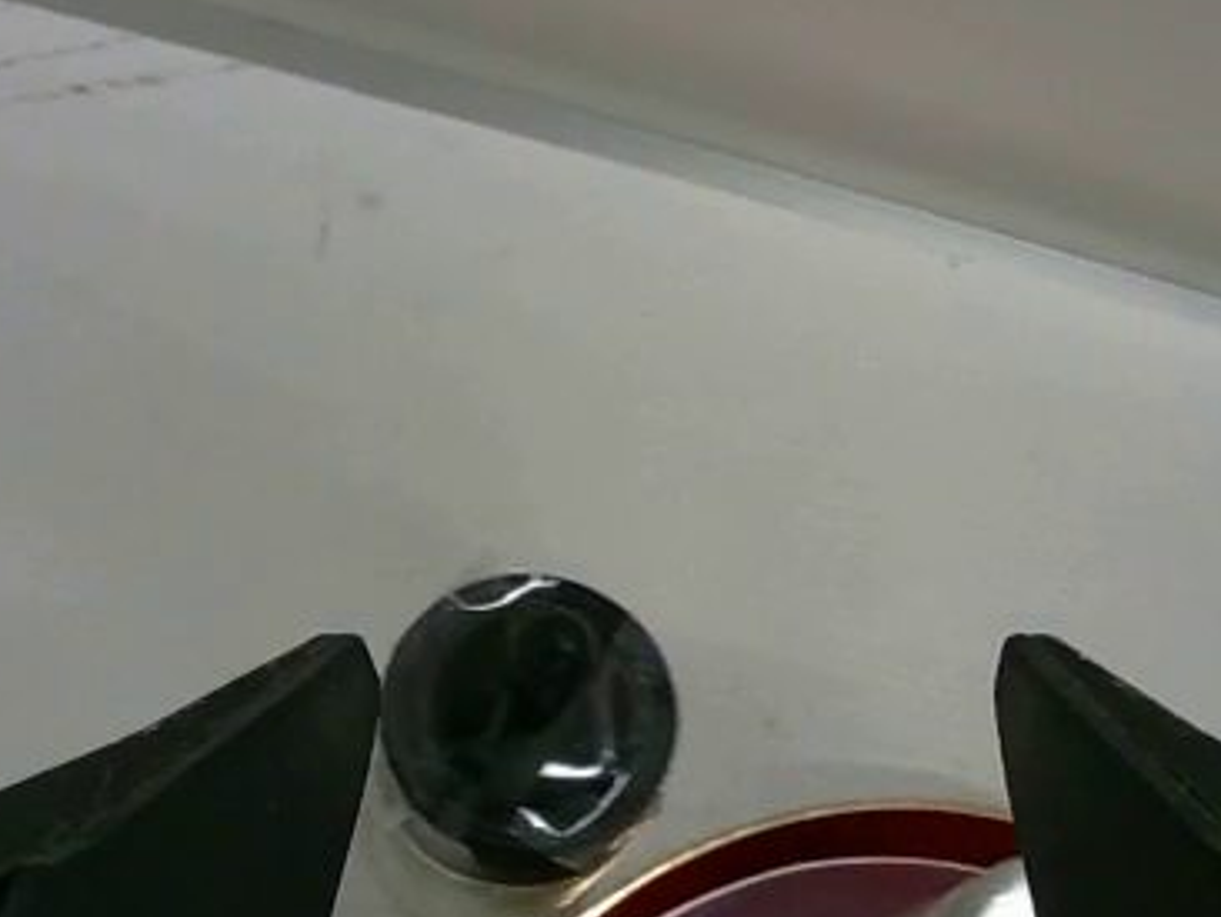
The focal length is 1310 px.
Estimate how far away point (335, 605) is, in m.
0.376
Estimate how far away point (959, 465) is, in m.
0.452
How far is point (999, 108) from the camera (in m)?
0.473
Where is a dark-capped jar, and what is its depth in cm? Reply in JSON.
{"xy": [525, 738], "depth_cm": 25.8}
